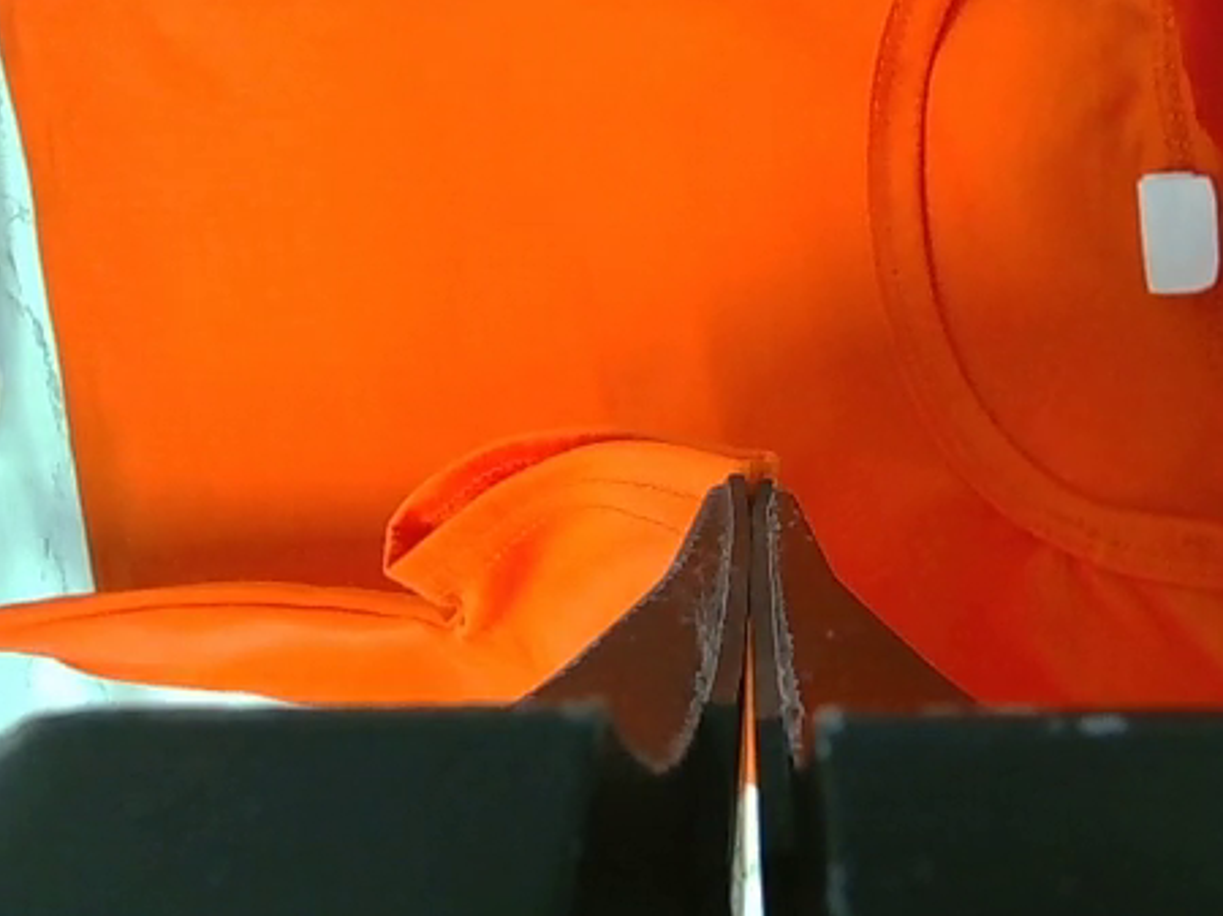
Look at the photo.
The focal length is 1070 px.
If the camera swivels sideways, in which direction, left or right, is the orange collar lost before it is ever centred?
left
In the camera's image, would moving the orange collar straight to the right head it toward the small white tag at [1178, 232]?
yes
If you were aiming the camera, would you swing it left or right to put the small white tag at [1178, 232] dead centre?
right
